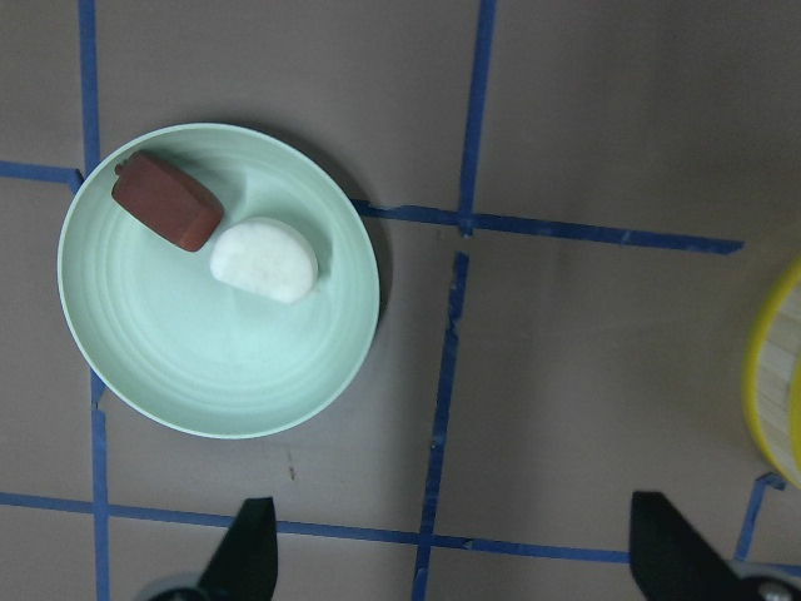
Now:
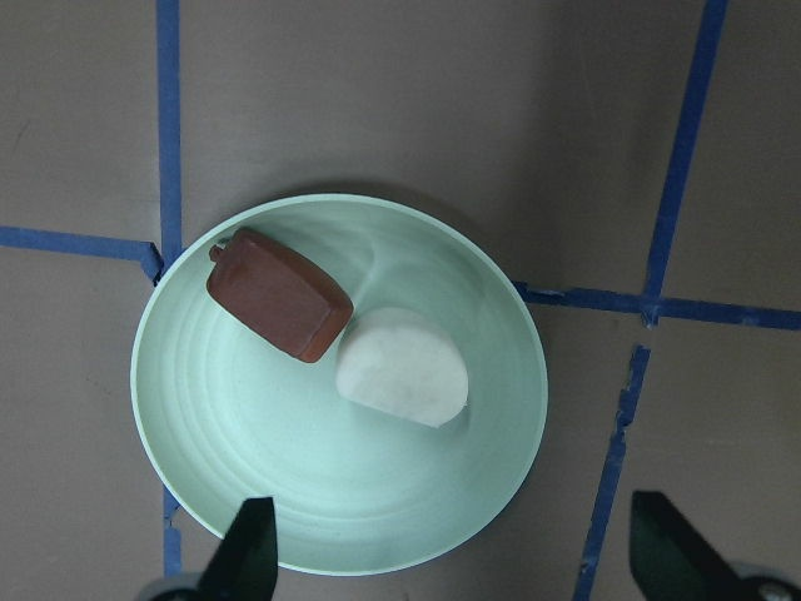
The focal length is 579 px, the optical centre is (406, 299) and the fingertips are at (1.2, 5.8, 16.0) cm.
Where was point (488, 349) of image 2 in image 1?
[338, 252]
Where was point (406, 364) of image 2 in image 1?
[261, 252]
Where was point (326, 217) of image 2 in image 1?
[205, 145]
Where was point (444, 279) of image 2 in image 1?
[301, 196]
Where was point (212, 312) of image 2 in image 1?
[123, 222]
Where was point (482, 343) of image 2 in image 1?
[333, 248]
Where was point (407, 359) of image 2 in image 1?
[262, 247]
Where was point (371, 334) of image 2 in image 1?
[234, 228]
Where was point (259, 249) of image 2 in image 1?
[150, 164]
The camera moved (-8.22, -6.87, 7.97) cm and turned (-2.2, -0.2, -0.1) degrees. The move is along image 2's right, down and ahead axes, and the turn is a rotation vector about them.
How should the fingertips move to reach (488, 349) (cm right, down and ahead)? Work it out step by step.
In image 1: (338, 252)
Lens distortion: small
Without the rotation = (338, 252) rotated by (2.2, 0.2, 0.1) degrees = (340, 229)
Shift in x = 340 - 488 = -148 px
Pixels from centre = 340 - 406 = -66 px
Depth = (focal length · move right - pixels from centre · move ahead) / shift = (579 · (-8.22) - (-66) · 7.97) / (-148) = (-4759.38 - (-526.02)) / (-148) = -4233.36 / (-148) = 28.6 cm
Right of the camera = (x - centre x) · depth / focal length = (488 - 406) · 28.6 / 579 = 4.1 cm
Down from the camera = (y - centre y) · depth / focal length = (349 - 299) · 28.6 / 579 = 2.5 cm
From the fingertips = (right, down, depth) - fingertips = (4.1, 2.5, 28.6) - (1.2, 5.8, 16.0) = (2.9, -3.3, 12.6) cm
Would closing now pinch that exact spot? no
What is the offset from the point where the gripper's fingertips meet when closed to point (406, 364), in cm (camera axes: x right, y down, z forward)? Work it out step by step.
In image 1: (261, 252)
Lens distortion: small
Without the rotation = (261, 252) rotated by (2.2, 0.2, 0.1) degrees = (263, 229)
Shift in x = 263 - 406 = -143 px
Pixels from centre = 263 - 406 = -143 px
Depth = (focal length · move right - pixels from centre · move ahead) / shift = (579 · (-8.22) - (-143) · 7.97) / (-143) = (-4759.38 - (-1139.71)) / (-143) = -3619.67 / (-143) = 25.3 cm
Right of the camera = (x - centre x) · depth / focal length = (406 - 406) · 25.3 / 579 = 0.0 cm
Down from the camera = (y - centre y) · depth / focal length = (364 - 299) · 25.3 / 579 = 2.8 cm
From the fingertips = (right, down, depth) - fingertips = (0.0, 2.8, 25.3) - (1.2, 5.8, 16.0) = (-1.2, -3.0, 9.3) cm
Would closing now pinch that exact spot? no
